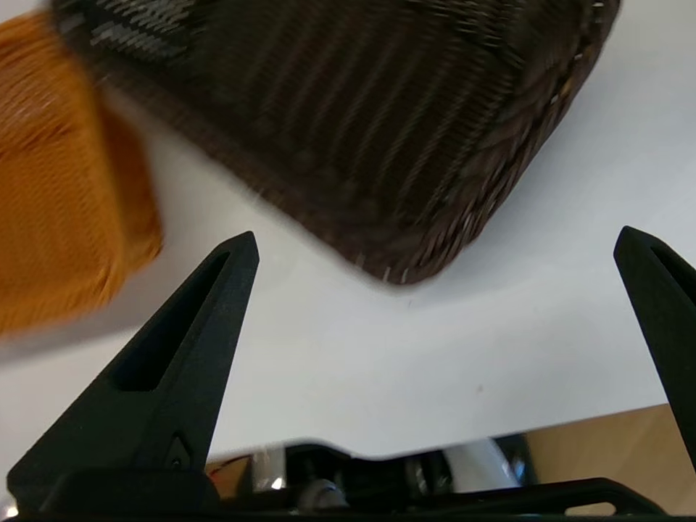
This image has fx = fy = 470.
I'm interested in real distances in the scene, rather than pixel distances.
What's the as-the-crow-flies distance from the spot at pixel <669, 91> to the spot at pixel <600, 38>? about 4.5 inches
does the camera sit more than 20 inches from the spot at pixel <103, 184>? nope
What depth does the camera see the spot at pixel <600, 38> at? about 8.7 inches
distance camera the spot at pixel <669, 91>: about 11.5 inches
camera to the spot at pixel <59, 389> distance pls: about 17.4 inches
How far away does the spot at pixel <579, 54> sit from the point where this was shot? about 8.9 inches
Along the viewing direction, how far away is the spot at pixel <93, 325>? about 17.0 inches
